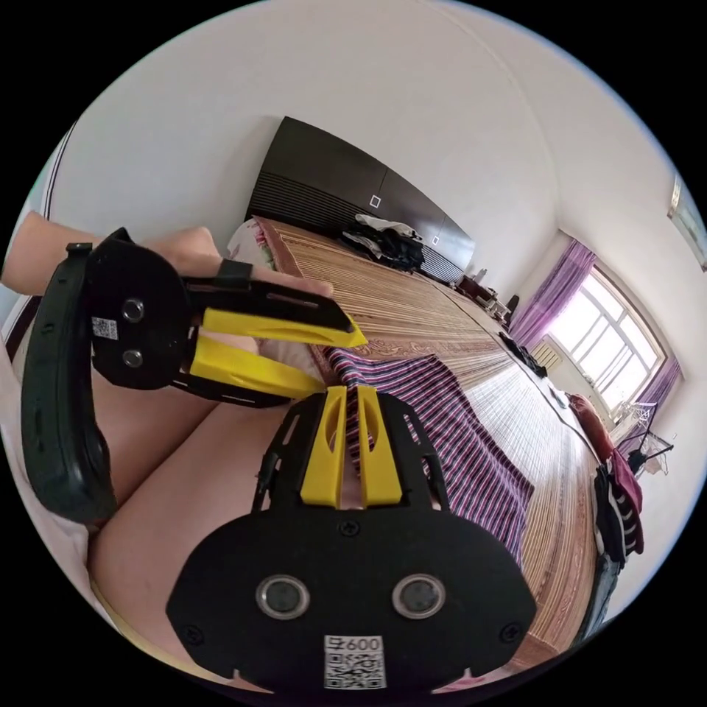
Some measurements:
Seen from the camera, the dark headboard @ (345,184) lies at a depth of 1.39 m.
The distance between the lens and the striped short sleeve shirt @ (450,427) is 0.39 m.
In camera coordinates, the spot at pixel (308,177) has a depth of 1.22 m.
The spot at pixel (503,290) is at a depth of 4.41 m.
